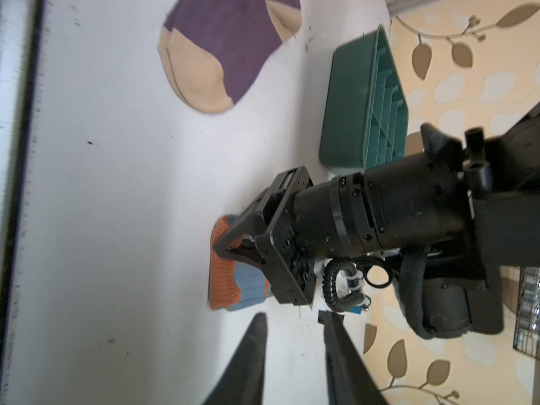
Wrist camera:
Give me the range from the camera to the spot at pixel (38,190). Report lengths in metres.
around 0.151 m
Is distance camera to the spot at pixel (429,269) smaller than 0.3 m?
yes
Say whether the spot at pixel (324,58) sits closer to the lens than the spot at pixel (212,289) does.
no
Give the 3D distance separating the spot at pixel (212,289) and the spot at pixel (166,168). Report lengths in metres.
around 0.120 m
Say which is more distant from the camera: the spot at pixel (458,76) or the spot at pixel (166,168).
the spot at pixel (458,76)
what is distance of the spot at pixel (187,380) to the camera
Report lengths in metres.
around 0.235 m
